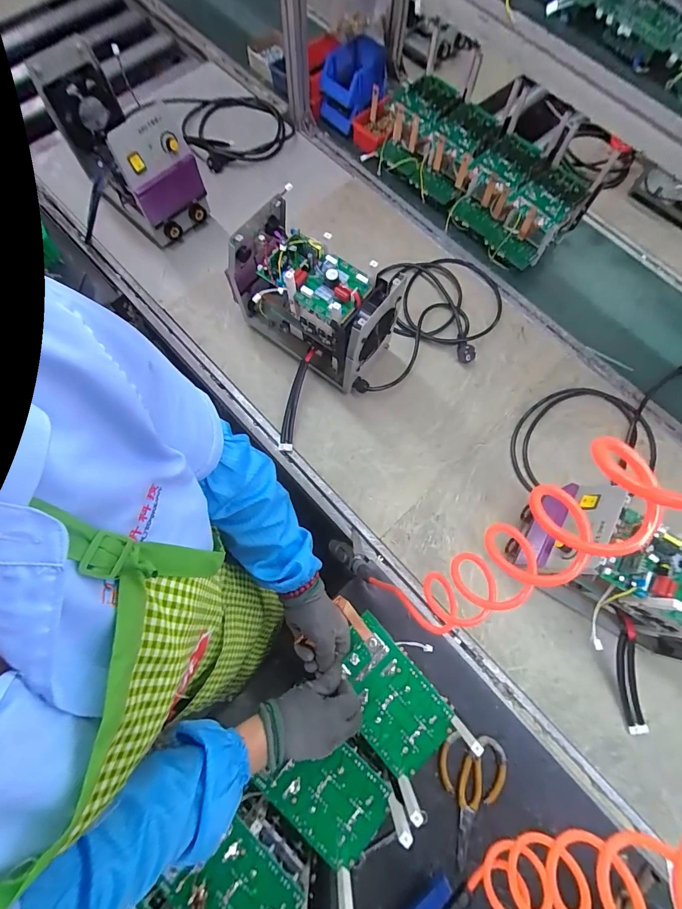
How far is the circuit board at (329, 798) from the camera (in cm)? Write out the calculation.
Endpoints: (263, 775), (349, 868)
Real size ≈ 16.6 cm
Size in pixels = √((349 − 263)² + (868 − 775)²) = 127 px
Focal length ≈ 390 px
Depth = focal length × real size ÷ size in pixels = 390 × 16.6 ÷ 127 = 51.0 cm
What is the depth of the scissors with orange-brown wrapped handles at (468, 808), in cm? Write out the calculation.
Endpoints: (459, 732), (459, 873)
Real size ≈ 22.3 cm
Size in pixels = 873 − 732 = 141 px
Depth = focal length × real size ÷ size in pixels = 390 × 22.3 ÷ 141 = 61.7 cm
